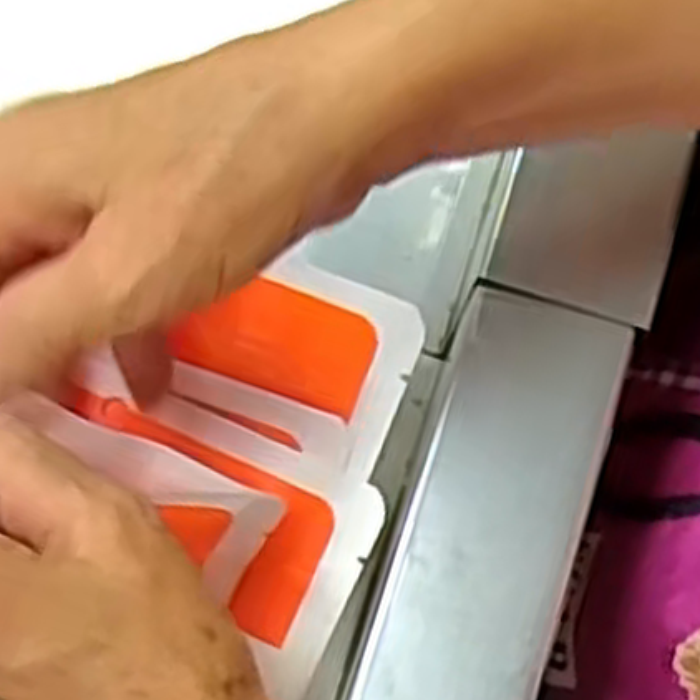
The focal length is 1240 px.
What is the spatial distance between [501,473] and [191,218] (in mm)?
118

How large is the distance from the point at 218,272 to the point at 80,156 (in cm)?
3.9

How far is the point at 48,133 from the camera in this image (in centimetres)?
27.0

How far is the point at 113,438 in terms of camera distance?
12.25 inches

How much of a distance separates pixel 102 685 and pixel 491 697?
105mm

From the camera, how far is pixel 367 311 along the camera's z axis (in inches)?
14.29

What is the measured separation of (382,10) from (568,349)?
0.118m

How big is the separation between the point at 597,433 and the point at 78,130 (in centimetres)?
16.0

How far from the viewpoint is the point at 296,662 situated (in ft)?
1.171

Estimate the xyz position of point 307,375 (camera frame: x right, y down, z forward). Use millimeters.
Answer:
(-13, 8, 362)

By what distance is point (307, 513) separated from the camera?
1.170 feet

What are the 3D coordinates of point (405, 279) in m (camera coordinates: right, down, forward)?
(0.019, -0.024, 0.430)

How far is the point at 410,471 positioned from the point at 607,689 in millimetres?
103

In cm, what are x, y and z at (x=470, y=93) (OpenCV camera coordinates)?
(2.6, -5.6, 27.7)

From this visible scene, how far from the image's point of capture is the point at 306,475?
0.358m

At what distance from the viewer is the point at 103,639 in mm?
258

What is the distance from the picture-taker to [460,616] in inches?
12.48

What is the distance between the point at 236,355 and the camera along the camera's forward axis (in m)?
0.362
